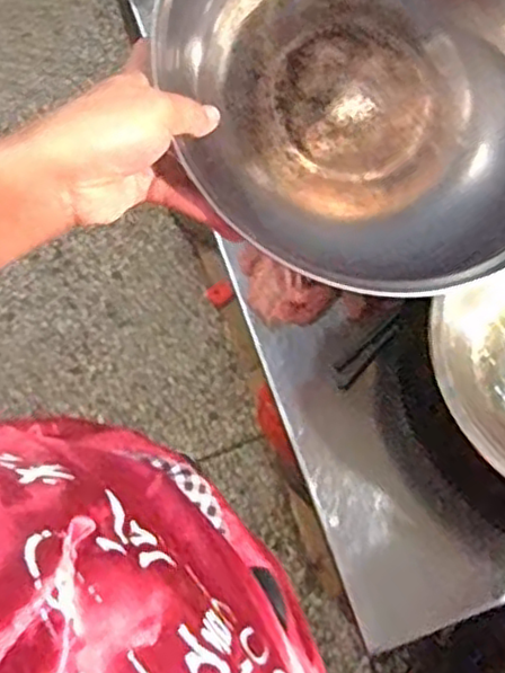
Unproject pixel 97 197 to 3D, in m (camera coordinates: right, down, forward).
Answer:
(-0.077, -0.069, 0.364)

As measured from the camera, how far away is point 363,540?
617 mm

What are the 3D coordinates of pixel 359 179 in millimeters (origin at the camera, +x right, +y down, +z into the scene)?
(71, -105, 488)

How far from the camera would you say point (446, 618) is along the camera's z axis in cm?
60.4

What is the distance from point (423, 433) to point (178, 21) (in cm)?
38.5

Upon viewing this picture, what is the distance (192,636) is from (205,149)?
29.7cm

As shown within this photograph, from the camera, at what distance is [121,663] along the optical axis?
24.0 cm

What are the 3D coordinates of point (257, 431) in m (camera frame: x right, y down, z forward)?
(0.009, 0.170, 1.413)

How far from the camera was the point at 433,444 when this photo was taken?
0.635 metres

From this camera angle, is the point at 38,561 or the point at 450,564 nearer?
the point at 38,561

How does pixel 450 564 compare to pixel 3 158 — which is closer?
pixel 3 158

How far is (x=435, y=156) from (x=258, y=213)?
5.06 inches

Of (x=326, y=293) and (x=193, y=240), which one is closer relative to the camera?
(x=326, y=293)

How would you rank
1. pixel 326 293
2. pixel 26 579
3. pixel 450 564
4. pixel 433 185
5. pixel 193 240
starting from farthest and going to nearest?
pixel 193 240 > pixel 326 293 > pixel 450 564 > pixel 433 185 > pixel 26 579

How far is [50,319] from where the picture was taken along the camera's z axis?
1508mm

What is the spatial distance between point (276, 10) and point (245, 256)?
0.256 meters

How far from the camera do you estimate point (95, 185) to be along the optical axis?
1.162 ft

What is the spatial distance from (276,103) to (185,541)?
28.4 centimetres

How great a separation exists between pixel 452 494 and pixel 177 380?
89.1 centimetres

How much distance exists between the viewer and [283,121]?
48.2 cm

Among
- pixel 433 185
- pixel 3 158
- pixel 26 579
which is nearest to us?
pixel 26 579

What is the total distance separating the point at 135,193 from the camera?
395 mm

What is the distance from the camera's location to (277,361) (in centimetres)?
66.3
